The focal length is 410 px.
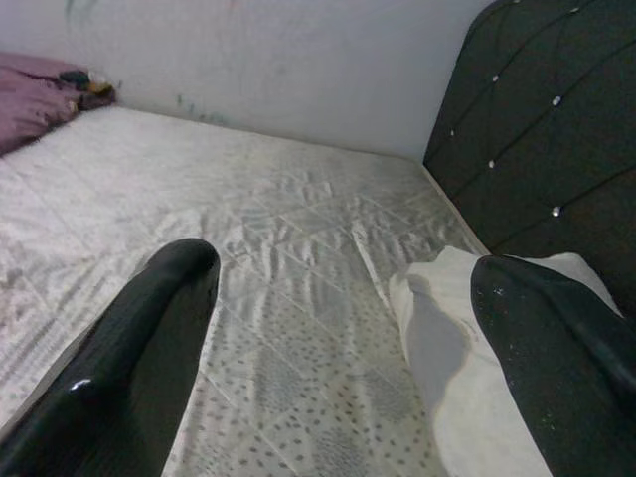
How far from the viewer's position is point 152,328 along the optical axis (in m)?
0.066

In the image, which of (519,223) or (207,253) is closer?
(207,253)

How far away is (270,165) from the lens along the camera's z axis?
3.667 feet

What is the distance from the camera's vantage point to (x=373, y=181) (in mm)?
1165

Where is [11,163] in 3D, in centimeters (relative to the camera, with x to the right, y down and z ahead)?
(-64.8, -15.4, 84.3)

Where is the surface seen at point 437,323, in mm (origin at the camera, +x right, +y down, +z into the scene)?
(152, 112, 523)

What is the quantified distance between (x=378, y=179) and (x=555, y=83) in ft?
1.658

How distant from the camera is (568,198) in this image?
2.385 feet

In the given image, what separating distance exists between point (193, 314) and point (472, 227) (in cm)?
101.6

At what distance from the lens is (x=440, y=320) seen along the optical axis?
522mm

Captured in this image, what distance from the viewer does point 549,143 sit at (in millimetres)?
796

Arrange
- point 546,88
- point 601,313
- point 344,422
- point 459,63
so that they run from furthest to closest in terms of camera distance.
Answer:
1. point 459,63
2. point 546,88
3. point 344,422
4. point 601,313

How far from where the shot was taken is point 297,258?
76.6 centimetres

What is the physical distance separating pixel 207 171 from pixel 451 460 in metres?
0.830

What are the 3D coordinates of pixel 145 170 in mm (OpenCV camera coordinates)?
(-409, -155, 939)

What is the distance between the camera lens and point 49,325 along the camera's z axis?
0.518 metres

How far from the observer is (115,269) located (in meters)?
0.632

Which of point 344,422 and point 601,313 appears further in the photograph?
point 344,422

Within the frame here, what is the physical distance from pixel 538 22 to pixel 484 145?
0.286 metres

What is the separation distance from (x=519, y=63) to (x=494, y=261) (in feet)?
3.318

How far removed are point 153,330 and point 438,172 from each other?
126.3cm

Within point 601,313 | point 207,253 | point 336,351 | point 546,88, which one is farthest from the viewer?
point 546,88
